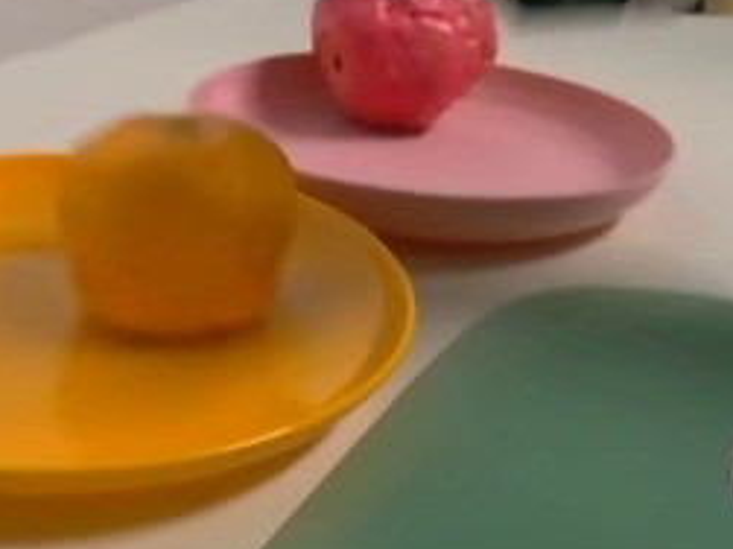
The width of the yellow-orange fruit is 65 mm.
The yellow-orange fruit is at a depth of 309 mm.
